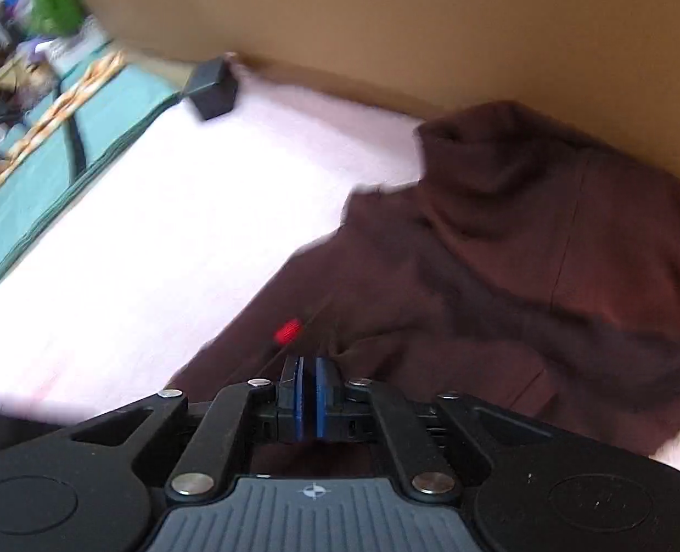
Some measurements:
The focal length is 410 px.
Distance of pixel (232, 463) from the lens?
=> 6.5 cm
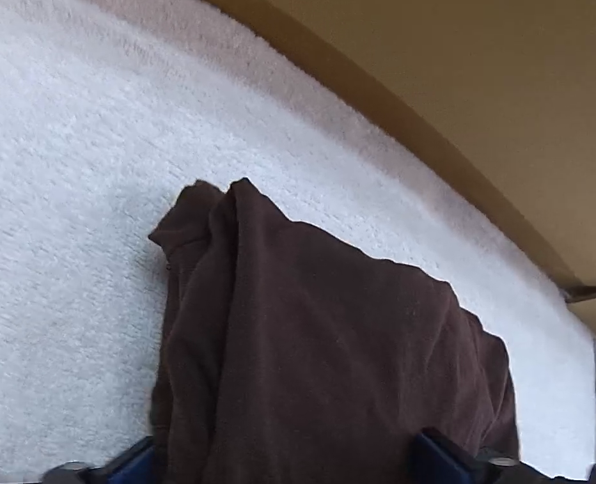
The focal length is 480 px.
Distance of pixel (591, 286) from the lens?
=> 39.7 cm
